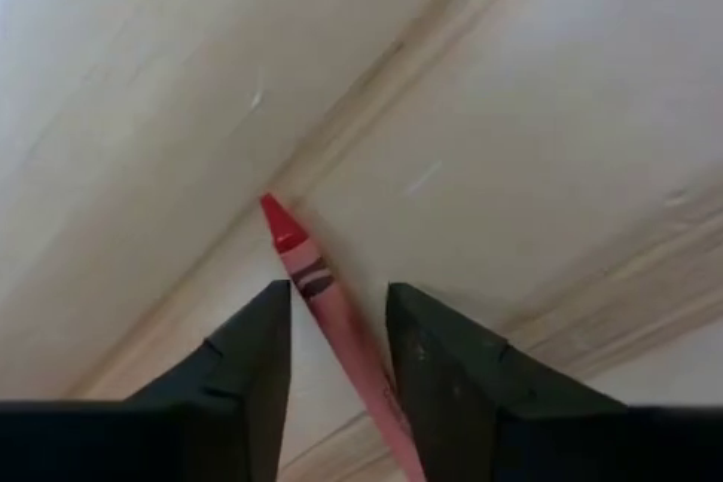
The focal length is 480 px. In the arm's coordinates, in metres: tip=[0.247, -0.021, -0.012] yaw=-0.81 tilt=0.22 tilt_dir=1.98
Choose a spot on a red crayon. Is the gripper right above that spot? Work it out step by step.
Red crayon: at (339, 319)
Where the gripper would land: (343, 302)
Offset right in the image ≈ -0.001 m
Offset up in the image ≈ -0.003 m
Image right, in the arm's axes = (cos(yaw), sin(yaw)) = (cos(-0.81), sin(-0.81)) = (0.689, -0.724)
Image up, in the arm's axes = (-sin(yaw), cos(yaw)) = (0.724, 0.689)
Move = offset right * image right + offset up * image up = -0.001 * (0.689, -0.724) + (-0.003) * (0.724, 0.689) = (-0.003, -0.001) m
New position = tip + move = (0.247, -0.021) + (-0.003, -0.001) = (0.244, -0.022) m
Distance to move = sqrt((-0.003)^2 + (-0.001)^2) = 0.003 m
Lined up (within 0.02 m)? 0.003 < 0.02, so yes
